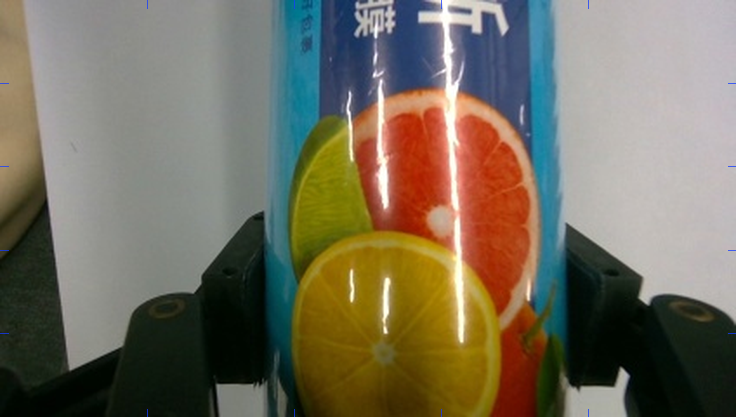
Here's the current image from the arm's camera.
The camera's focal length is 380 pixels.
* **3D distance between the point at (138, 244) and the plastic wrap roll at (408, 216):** 17.1 centimetres
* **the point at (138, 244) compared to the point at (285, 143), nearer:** the point at (285, 143)
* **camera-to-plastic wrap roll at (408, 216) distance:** 6.1 centimetres
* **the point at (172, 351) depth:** 5.5 centimetres
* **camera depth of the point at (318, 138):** 6.4 centimetres
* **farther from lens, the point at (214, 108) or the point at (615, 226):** the point at (615, 226)
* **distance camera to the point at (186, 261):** 18.7 centimetres
